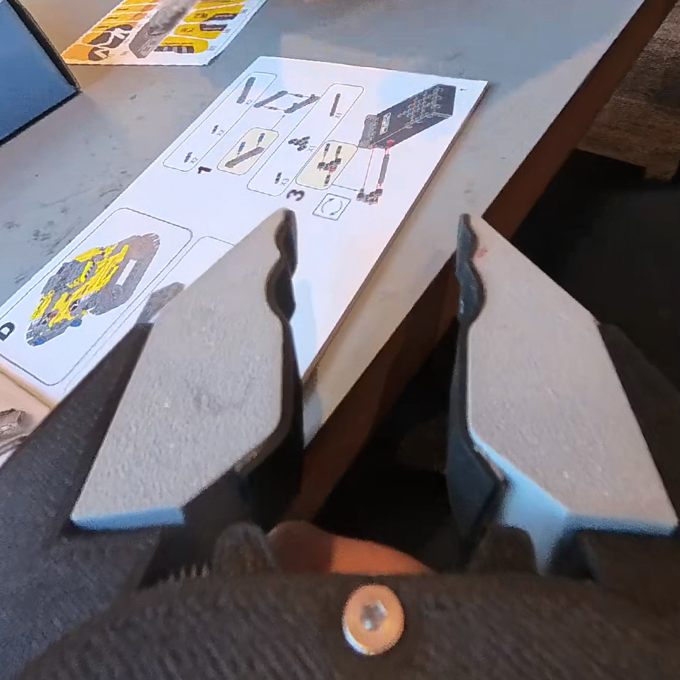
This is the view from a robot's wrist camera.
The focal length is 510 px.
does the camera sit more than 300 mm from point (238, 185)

No.

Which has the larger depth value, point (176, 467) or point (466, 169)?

Point (466, 169).

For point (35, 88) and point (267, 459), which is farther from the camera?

Point (35, 88).

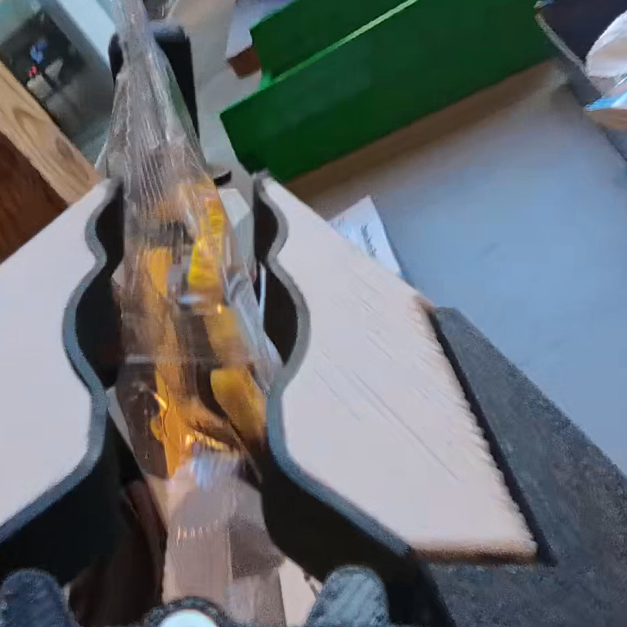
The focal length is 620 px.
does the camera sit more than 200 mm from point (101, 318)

No.

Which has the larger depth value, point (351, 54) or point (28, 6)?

Point (28, 6).

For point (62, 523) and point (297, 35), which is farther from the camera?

Point (297, 35).

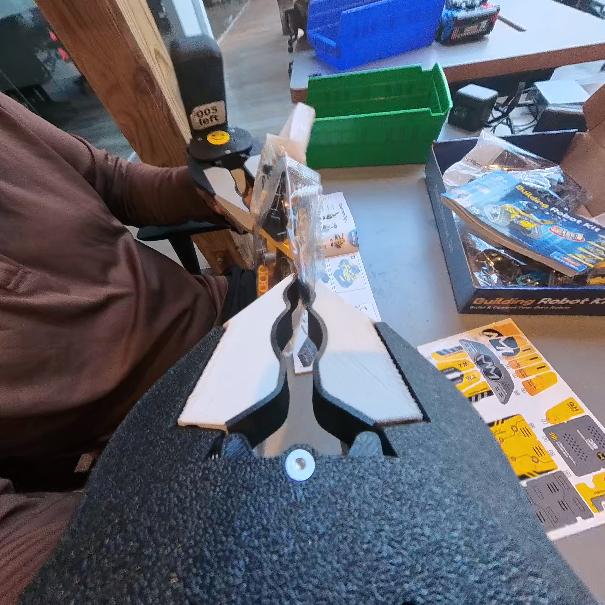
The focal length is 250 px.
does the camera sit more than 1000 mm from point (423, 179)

No.

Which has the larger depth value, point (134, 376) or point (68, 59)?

Point (68, 59).

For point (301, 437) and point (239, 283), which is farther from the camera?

Point (239, 283).

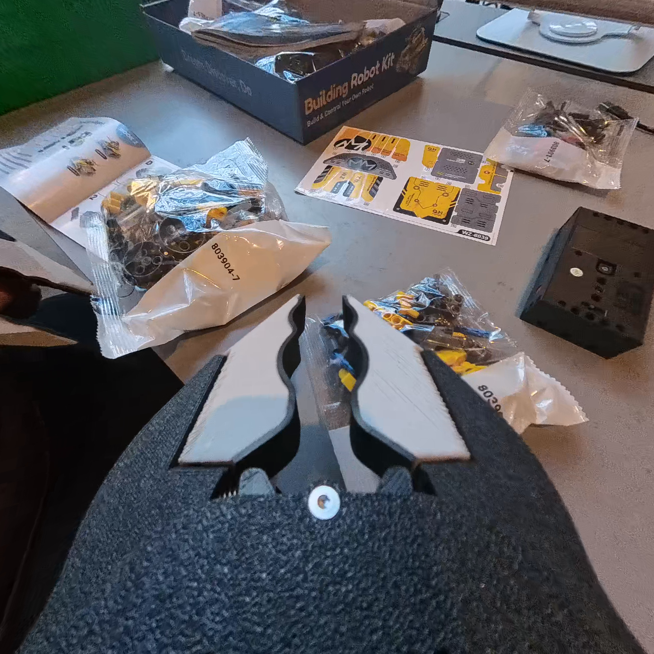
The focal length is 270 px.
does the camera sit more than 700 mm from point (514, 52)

No.

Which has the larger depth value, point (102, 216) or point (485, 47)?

Point (485, 47).

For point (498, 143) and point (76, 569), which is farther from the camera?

Point (498, 143).

